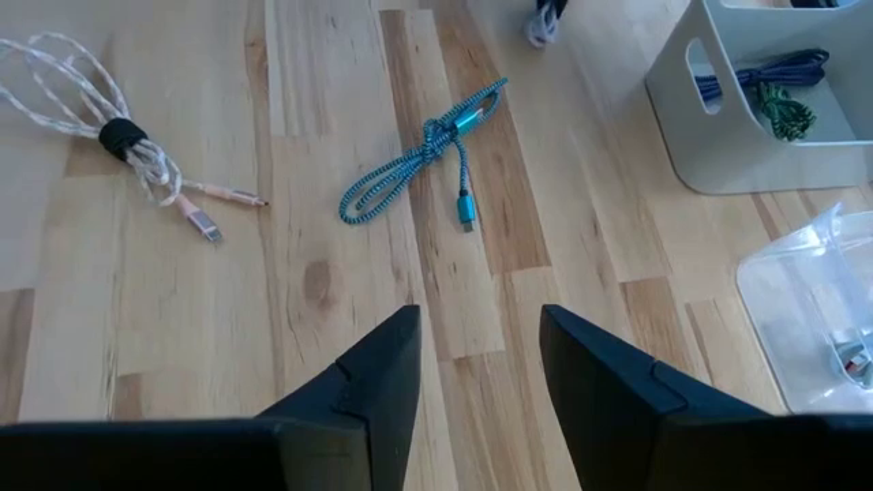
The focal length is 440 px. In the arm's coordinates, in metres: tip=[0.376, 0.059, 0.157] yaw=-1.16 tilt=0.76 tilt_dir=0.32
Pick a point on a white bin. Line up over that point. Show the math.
White bin: pixel (731, 158)
Going straight down, the gripper lands at: (439, 385)
Error right in the picture ≈ 0.190 m
Error up in the picture ≈ 0.142 m
Picture right, in the arm's axes = (cos(yaw), sin(yaw)) = (cos(-1.16), sin(-1.16)) = (0.399, -0.917)
Picture up, in the arm's axes = (-sin(yaw), cos(yaw)) = (0.917, 0.399)
Move = error right × picture right + error up × picture up = 0.190 × (0.399, -0.917) + 0.142 × (0.917, 0.399) = (0.206, -0.118) m
Target = tip + move = (0.376, 0.059) + (0.206, -0.118) = (0.582, -0.059) m
Length of the move = √(0.206² + (-0.118)²) = 0.237 m
Lined up before the move (within 0.02 m)? 0.237 ≥ 0.02, so no
